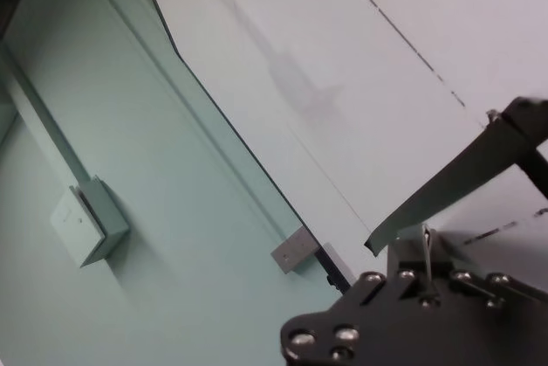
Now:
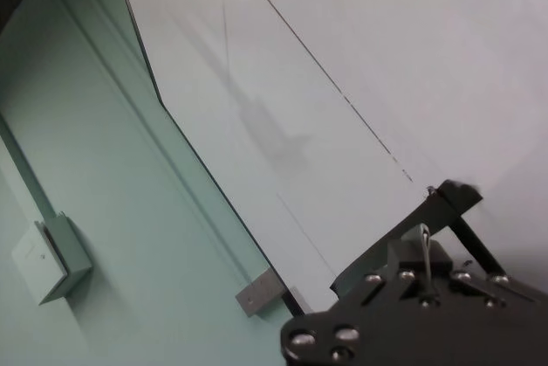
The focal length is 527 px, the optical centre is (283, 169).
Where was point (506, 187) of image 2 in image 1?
out of view
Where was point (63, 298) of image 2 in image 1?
[103, 260]
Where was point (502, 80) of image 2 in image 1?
out of view
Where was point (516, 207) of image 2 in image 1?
out of view
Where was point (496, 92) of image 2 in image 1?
out of view
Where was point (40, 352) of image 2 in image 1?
[86, 313]
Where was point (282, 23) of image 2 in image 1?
out of view
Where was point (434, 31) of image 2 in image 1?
out of view
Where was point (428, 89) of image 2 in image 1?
out of view
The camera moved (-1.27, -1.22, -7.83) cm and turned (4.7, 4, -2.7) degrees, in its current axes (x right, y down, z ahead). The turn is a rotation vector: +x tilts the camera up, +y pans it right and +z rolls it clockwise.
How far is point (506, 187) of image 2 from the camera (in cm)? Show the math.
Match in image 1: out of view, so can't triangulate
Estimated depth ~ 20.1 cm
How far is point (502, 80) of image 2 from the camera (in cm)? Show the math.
Match in image 1: out of view, so can't triangulate
Estimated depth ~ 17.2 cm
